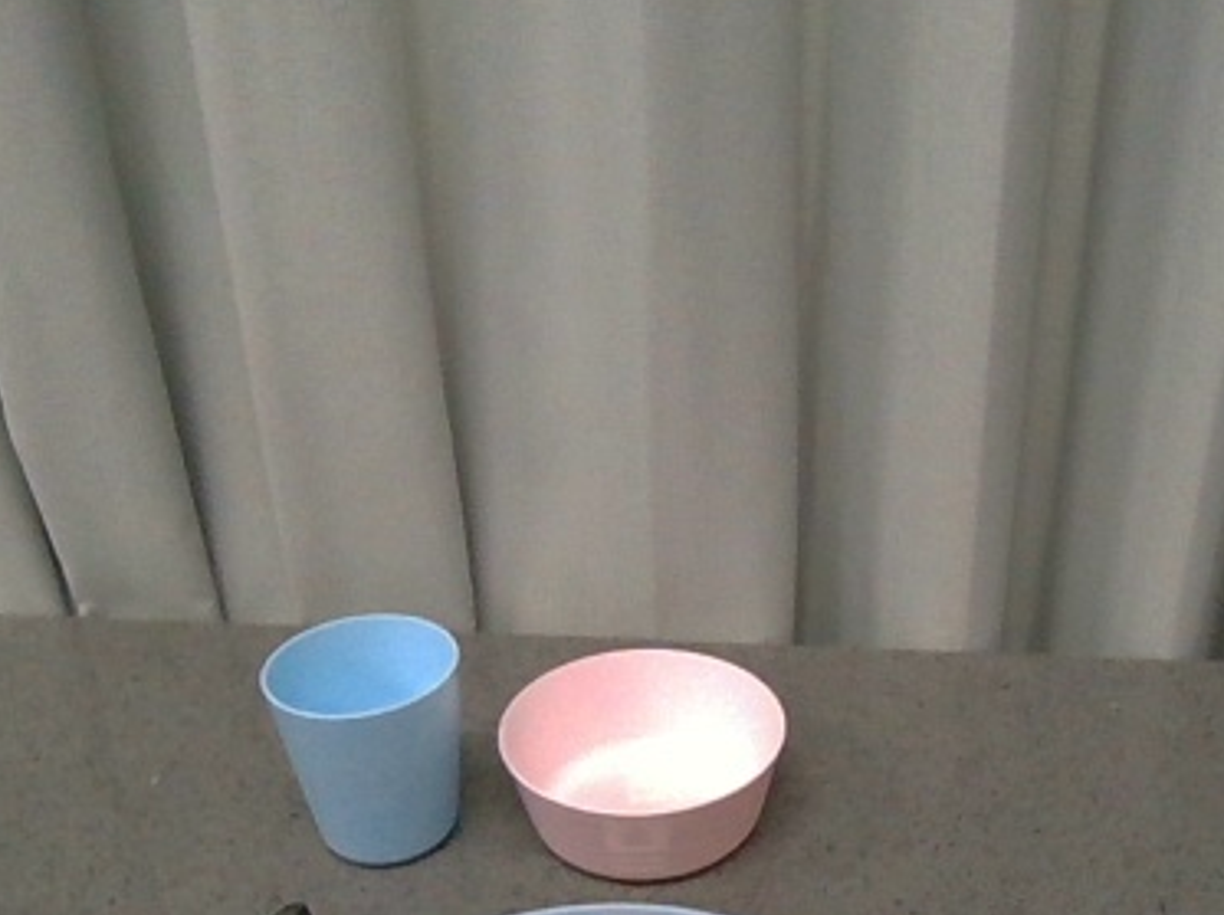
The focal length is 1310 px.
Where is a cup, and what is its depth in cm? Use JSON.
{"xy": [365, 726], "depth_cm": 50.0}
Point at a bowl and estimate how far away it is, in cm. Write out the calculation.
Location: (641, 752)
Edge pixels: (506, 765), (772, 765)
Size in the image = 772 - 506 = 266 px
Physical size ≈ 11.4 cm
Depth = focal length * physical size / size in the image = 1310 * 11.4 / 266 = 56.1 cm
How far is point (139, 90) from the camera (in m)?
0.595
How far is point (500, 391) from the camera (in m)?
0.654
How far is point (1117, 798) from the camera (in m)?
0.583
